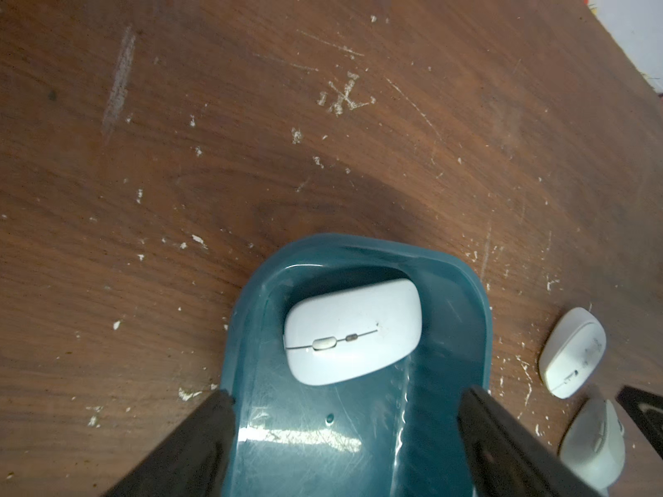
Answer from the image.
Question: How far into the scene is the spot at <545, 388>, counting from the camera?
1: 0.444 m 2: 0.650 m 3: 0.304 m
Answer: 3: 0.304 m

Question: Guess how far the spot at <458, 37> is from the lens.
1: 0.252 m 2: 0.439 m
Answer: 1: 0.252 m

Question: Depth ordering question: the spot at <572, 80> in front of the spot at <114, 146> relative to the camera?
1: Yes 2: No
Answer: 2: No

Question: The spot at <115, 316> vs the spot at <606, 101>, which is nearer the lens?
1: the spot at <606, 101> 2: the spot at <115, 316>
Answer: 2: the spot at <115, 316>

